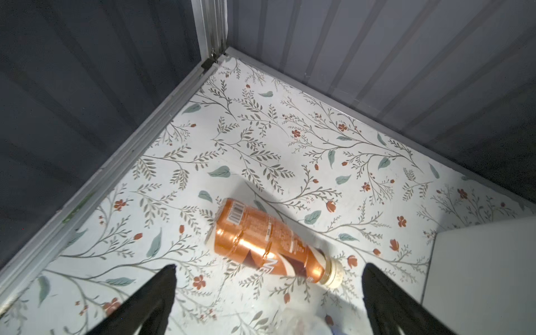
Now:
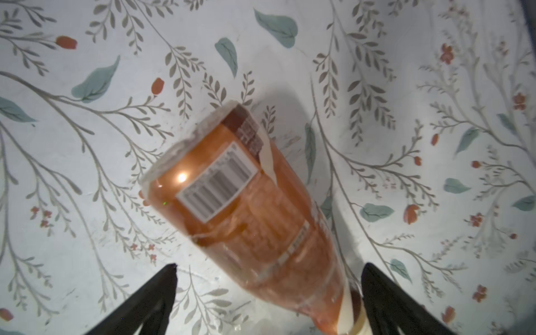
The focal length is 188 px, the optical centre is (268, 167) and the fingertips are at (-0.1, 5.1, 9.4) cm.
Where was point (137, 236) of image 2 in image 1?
[201, 309]
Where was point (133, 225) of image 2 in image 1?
[196, 304]
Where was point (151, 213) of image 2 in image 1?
[203, 291]
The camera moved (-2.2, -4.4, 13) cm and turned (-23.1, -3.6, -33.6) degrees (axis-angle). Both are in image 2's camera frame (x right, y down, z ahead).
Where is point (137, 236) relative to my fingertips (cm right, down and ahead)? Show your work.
Match in image 1: (201, 309)
Lens distortion: small, but non-square pixels can throw off triangulation
Estimated depth ≈ 12.0 cm
Right of the camera ≈ -8.4 cm
Down from the camera ≈ 4.1 cm
From the fingertips = (right, down, depth) − fingertips = (-8.4, 4.1, 12.0) − (-0.1, 5.1, 9.4) = (-8.3, -1.0, 2.6) cm
Between the fingers? no
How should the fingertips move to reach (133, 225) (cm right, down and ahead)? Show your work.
Match in image 1: (196, 304)
Lens distortion: small, but non-square pixels can throw off triangulation
Estimated depth ≈ 11.9 cm
Right of the camera ≈ -8.6 cm
Down from the camera ≈ 3.4 cm
From the fingertips = (right, down, depth) − fingertips = (-8.6, 3.4, 11.9) − (-0.1, 5.1, 9.4) = (-8.5, -1.7, 2.5) cm
Between the fingers? no
